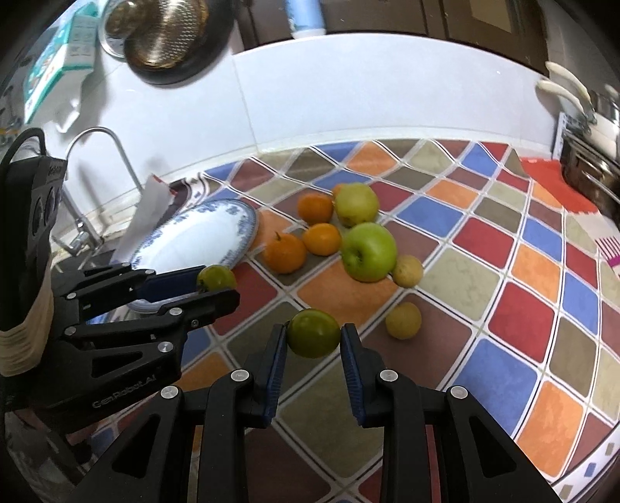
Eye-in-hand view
the green apple @ column 369, row 252 camera distance - 7.2 inches
required jaw opening for the green apple @ column 369, row 252 - 1.9 inches
the plate @ column 212, row 233 depth - 12.1 inches
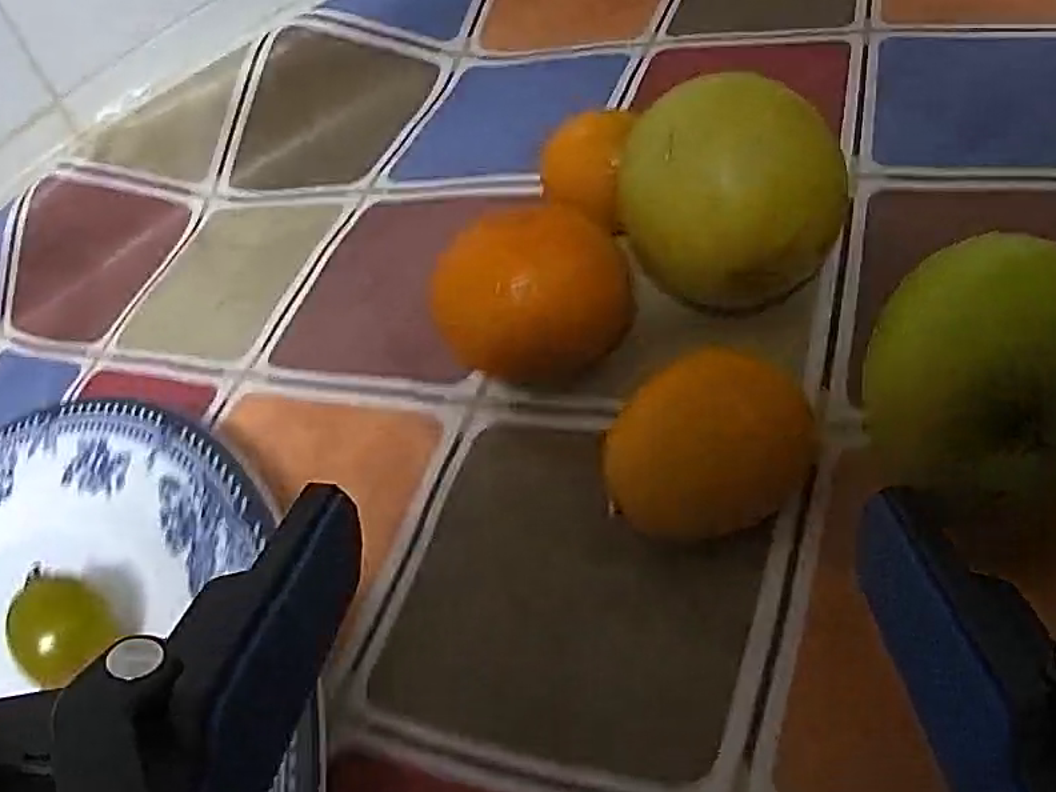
the green fruit @ column 736, row 191 camera distance - 6.2 inches
required jaw opening for the green fruit @ column 736, row 191 - 1.9 inches
the blue-and-white plate depth - 7.1 inches
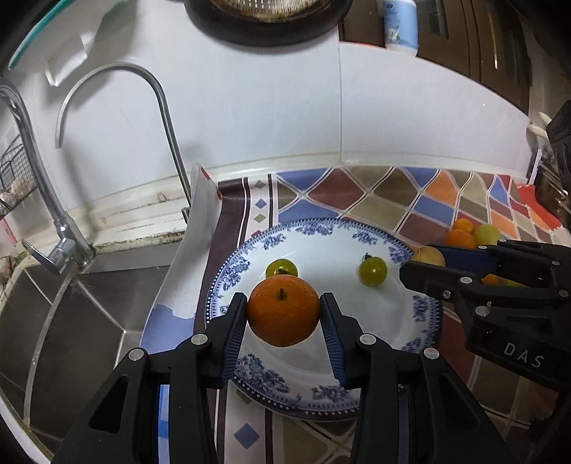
the orange @ column 284, row 309 camera distance - 3.9 inches
required jaw opening for the orange @ column 284, row 309 - 1.4 inches
the blue-and-white plate depth - 5.3 inches
